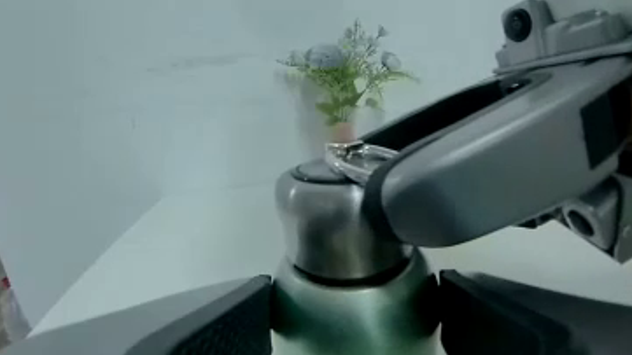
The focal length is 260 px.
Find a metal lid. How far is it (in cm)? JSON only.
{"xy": [333, 242], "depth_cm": 9.2}
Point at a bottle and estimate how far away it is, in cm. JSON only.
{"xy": [352, 317], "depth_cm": 9.0}
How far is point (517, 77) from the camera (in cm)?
11.9
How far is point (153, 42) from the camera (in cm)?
46.7
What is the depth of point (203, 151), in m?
0.53
